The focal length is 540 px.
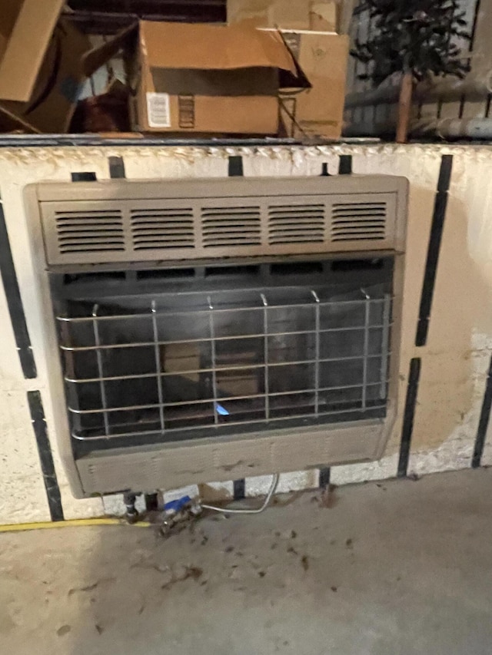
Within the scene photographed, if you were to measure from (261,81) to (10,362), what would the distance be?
2.84 feet

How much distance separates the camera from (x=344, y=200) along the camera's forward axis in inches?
44.0

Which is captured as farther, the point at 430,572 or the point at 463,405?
the point at 463,405

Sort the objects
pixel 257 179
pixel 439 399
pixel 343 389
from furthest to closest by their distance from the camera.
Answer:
1. pixel 439 399
2. pixel 343 389
3. pixel 257 179

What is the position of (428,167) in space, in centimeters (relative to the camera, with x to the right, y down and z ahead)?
(43, -38, 128)

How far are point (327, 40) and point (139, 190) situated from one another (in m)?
0.65

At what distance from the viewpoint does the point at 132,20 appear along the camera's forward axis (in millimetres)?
1741

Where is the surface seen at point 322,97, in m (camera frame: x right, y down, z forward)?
(0.19, -0.57, 1.33)

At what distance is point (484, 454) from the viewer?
163 centimetres

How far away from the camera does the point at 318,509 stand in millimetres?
1501

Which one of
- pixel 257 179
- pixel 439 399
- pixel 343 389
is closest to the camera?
pixel 257 179

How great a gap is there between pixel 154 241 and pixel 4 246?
36cm

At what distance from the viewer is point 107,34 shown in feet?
5.97

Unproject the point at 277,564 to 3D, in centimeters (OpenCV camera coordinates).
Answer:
(8, 58, 132)

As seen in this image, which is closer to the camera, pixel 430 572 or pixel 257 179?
pixel 257 179

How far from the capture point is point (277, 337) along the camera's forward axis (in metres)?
1.25

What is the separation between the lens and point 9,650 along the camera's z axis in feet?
3.66

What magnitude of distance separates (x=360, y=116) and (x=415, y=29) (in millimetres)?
810

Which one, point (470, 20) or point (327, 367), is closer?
point (327, 367)

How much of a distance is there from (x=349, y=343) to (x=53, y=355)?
65cm

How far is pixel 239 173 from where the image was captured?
122cm

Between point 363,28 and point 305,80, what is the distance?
94 centimetres

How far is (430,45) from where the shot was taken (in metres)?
1.40
